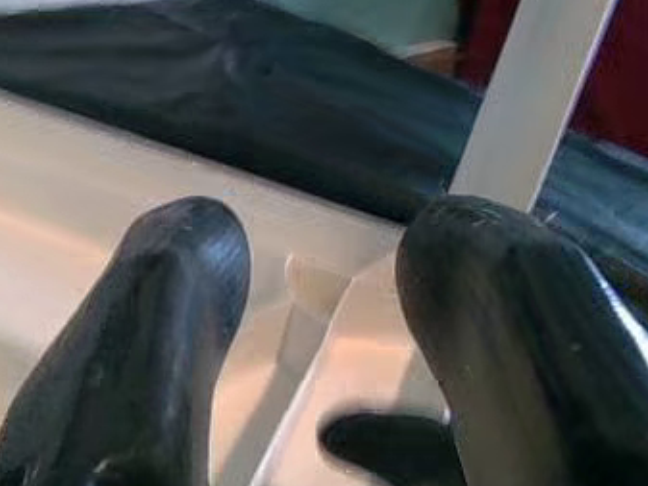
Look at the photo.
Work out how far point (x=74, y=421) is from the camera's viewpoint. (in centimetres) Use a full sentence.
The camera is separated from point (x=74, y=421) by 6.1 cm.
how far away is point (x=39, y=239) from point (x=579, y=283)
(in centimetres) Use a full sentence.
The 3D distance between point (x=579, y=283) and point (x=39, y=239) comes to 29.6 cm.
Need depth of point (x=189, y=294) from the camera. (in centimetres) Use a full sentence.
The distance from the camera to point (x=189, y=294) is 7.7 cm.
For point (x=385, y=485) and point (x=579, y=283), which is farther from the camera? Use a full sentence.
In this photo, of point (x=385, y=485) and point (x=579, y=283), the more distant one is point (x=385, y=485).
